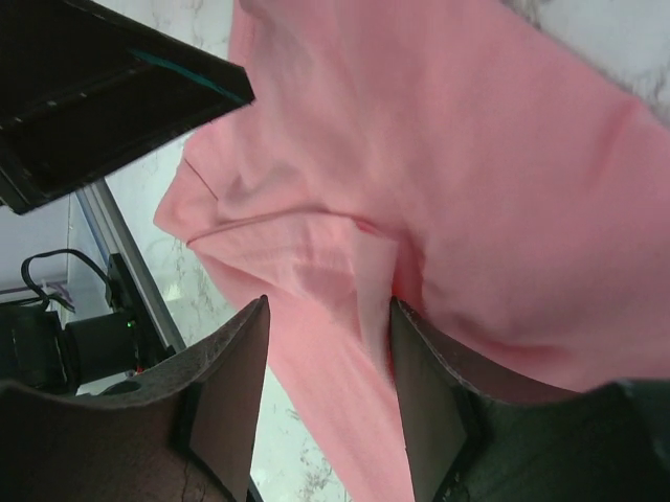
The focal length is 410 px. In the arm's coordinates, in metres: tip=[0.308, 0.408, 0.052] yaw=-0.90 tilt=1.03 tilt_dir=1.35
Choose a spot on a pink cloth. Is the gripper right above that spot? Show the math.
Pink cloth: pixel (426, 152)
Where the gripper would land: (371, 297)
Error right in the picture ≈ 0.021 m
Error up in the picture ≈ 0.056 m
Picture right, in the arm's axes = (cos(yaw), sin(yaw)) = (cos(-0.90), sin(-0.90)) = (0.622, -0.783)
Picture up, in the arm's axes = (-sin(yaw), cos(yaw)) = (0.783, 0.622)
Move = error right * picture right + error up * picture up = 0.021 * (0.622, -0.783) + 0.056 * (0.783, 0.622) = (0.057, 0.018) m
New position = tip + move = (0.308, 0.408) + (0.057, 0.018) = (0.365, 0.426) m
Distance to move = sqrt(0.057^2 + 0.018^2) = 0.060 m
Lined up (within 0.02 m)? 0.060 >= 0.02, so no
